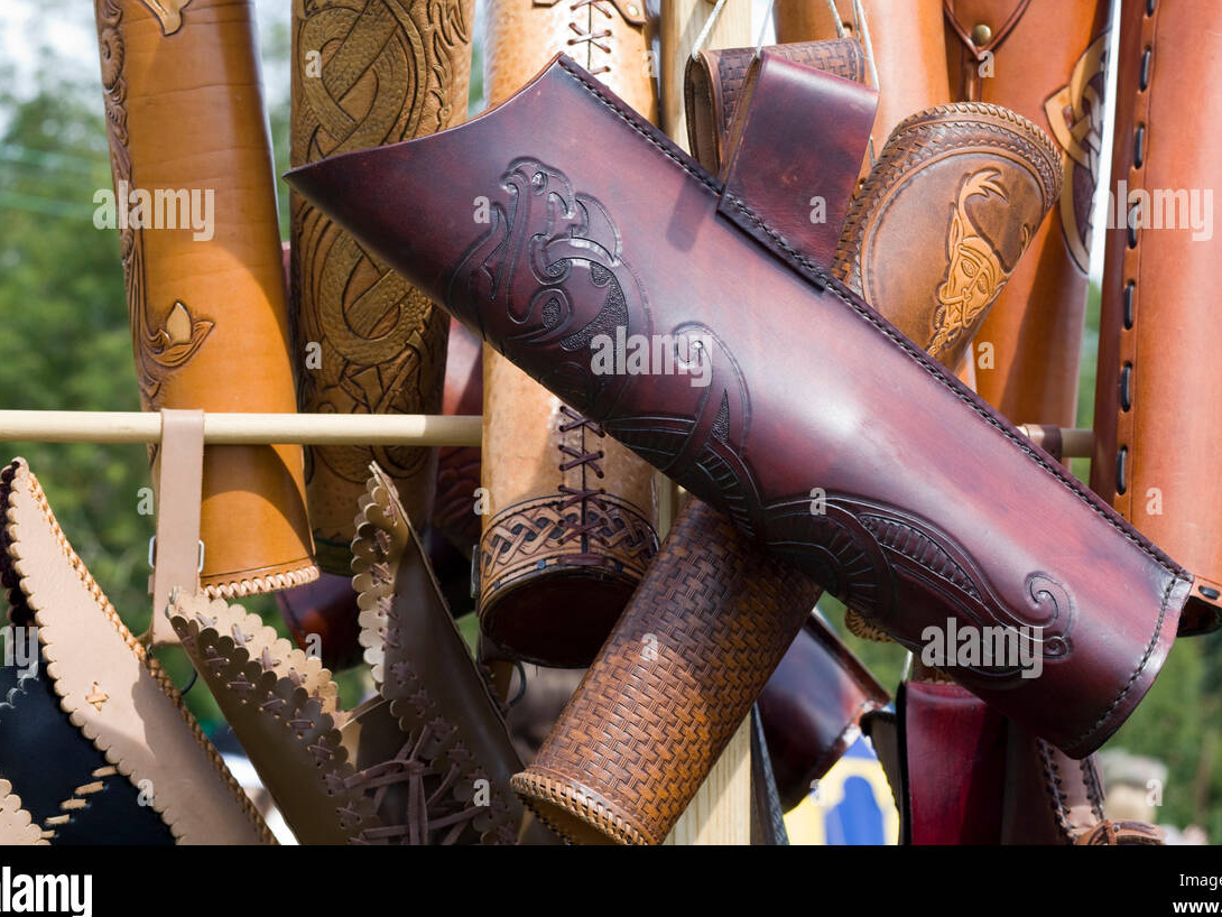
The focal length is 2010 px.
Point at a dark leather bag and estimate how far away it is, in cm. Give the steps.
Pixel: (786, 371)
Opposite edges: (399, 145), (1157, 669)
Span in pixels = √((1157 − 399)² + (669 − 145)²) = 921 px
Real span ≈ 44.6 cm
Depth = focal length × real span / span in pixels = 2010 × 44.6 / 921 = 97.3 cm
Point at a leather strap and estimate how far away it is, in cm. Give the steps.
Pixel: (176, 519)
Opposite edges: (168, 642), (185, 411)
Span in pixels = √((185 − 168)² + (642 − 411)²) = 232 px
Real span ≈ 12.8 cm
Depth = focal length × real span / span in pixels = 2010 × 12.8 / 232 = 110.9 cm
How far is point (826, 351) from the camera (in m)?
0.982
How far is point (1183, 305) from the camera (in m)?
1.109
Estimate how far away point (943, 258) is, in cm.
104.1
